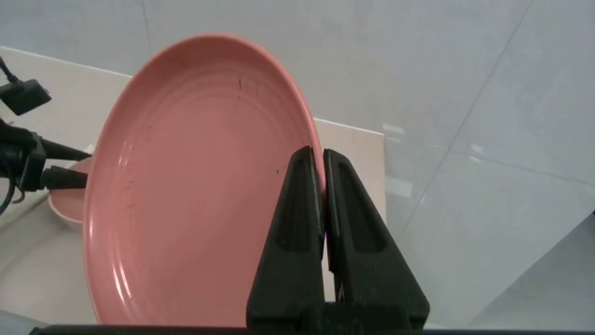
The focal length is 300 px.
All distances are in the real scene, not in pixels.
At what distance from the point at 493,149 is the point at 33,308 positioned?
85.0 cm

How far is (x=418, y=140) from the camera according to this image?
714mm

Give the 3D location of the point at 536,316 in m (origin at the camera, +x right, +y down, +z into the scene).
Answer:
(1.069, 0.669, 1.340)

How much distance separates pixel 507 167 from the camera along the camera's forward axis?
27.57 inches

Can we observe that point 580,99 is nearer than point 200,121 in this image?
No

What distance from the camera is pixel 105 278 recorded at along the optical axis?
0.173 m

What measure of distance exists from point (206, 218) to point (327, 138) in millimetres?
577

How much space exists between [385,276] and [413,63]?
63.0cm

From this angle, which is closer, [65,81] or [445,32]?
[445,32]

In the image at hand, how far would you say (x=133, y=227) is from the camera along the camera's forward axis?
0.182 metres

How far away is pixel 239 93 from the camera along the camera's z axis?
156 millimetres

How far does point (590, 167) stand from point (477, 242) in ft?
1.044

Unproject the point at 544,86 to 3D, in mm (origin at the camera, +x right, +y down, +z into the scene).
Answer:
(481, -156, 584)

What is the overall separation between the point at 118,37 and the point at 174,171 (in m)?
0.737

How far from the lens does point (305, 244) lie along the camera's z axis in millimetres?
81

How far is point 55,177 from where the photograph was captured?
1.269ft

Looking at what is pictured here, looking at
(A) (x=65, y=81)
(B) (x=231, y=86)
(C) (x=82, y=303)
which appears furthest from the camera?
(A) (x=65, y=81)

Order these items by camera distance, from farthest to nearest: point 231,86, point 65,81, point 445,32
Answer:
point 65,81 > point 445,32 > point 231,86

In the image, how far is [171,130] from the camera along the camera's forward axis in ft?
0.587

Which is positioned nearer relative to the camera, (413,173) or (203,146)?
(203,146)

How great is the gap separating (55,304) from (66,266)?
0.055 metres

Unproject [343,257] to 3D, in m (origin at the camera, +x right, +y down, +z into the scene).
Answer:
(0.012, 0.024, 0.079)

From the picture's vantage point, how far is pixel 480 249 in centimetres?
87.0
